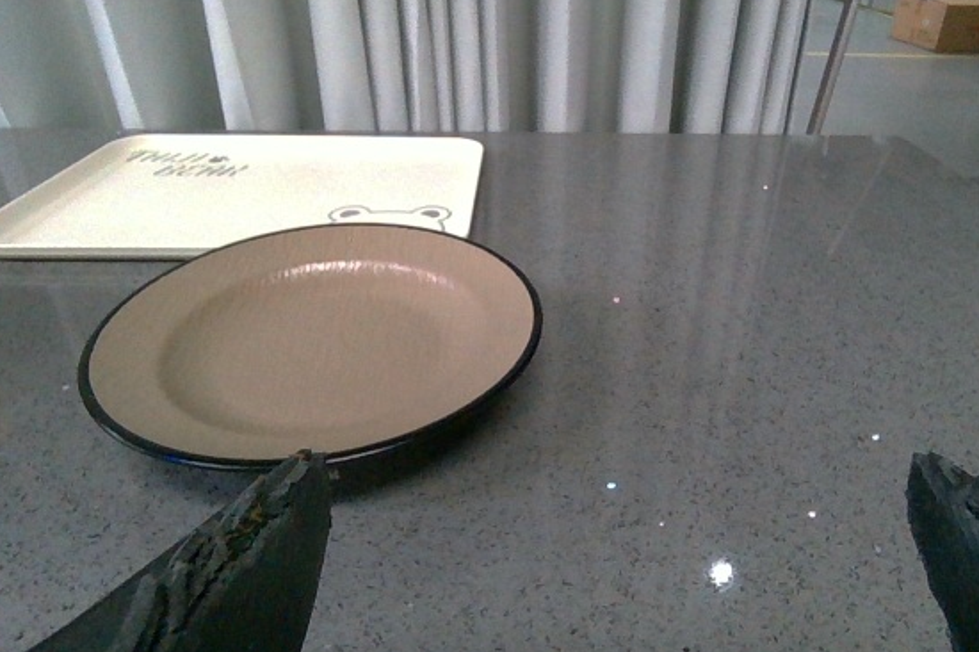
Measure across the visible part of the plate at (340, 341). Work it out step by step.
True size ≈ 21.9 cm
Edge pixels: (82, 359), (539, 331)
Size in pixels = sqrt((539 - 82)^2 + (359 - 331)^2) = 458 px
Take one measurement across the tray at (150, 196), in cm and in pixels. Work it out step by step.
True size ≈ 38.4 cm
Edge pixels: (24, 195), (474, 199)
Size in pixels = sqrt((474 - 24)^2 + (199 - 195)^2) = 450 px
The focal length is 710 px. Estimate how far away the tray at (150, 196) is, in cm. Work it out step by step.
Distance = focal length * true size / size in pixels = 710 * 38.4 / 450 = 60.6 cm
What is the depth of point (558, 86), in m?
0.800
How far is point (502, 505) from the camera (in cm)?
31.9
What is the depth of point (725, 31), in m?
0.770
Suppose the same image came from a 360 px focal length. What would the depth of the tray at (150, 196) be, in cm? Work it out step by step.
Distance = focal length * true size / size in pixels = 360 * 38.4 / 450 = 30.7 cm
